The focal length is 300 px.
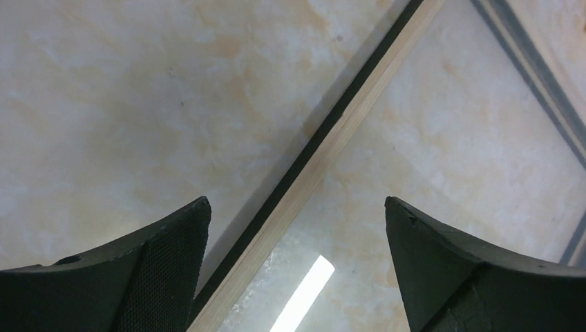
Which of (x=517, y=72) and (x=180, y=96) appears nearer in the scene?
(x=180, y=96)

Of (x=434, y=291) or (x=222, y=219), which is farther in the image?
(x=222, y=219)

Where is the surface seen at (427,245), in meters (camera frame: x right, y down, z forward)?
(0.043, 0.027, 0.099)

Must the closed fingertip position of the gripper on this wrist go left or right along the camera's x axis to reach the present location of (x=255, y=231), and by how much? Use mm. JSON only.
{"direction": "left", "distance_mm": 26}

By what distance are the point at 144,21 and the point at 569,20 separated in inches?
15.09

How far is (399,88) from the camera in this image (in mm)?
225

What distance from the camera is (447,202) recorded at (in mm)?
254

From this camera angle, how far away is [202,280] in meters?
0.18

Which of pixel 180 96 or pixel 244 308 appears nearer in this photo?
pixel 180 96

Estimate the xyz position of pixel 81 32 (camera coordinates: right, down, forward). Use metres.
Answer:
(-0.110, -0.068, 0.150)

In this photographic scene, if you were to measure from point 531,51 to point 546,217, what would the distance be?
0.560 ft

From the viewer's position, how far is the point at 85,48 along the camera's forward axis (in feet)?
0.50

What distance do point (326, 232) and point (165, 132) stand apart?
12.4 cm

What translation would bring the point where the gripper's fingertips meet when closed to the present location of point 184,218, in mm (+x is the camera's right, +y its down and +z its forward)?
(-43, 1, -35)

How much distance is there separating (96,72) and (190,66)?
0.155 ft

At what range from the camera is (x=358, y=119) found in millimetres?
205

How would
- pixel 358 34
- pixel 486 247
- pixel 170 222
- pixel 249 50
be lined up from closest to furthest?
pixel 486 247 → pixel 170 222 → pixel 249 50 → pixel 358 34

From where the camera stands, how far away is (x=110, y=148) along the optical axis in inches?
6.24

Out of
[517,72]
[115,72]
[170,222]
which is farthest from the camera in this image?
[517,72]

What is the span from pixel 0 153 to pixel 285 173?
146 mm

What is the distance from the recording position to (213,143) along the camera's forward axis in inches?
7.03

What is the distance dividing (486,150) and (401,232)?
7.61 inches

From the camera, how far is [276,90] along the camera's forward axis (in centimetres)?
19.0

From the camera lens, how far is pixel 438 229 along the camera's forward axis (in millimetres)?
99

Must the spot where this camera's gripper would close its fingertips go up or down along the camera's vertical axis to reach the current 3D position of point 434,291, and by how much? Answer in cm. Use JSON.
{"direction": "down", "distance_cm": 2.1}

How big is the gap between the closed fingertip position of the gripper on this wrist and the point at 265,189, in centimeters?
4.9

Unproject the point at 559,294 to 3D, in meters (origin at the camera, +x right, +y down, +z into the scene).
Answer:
(0.045, 0.022, 0.051)
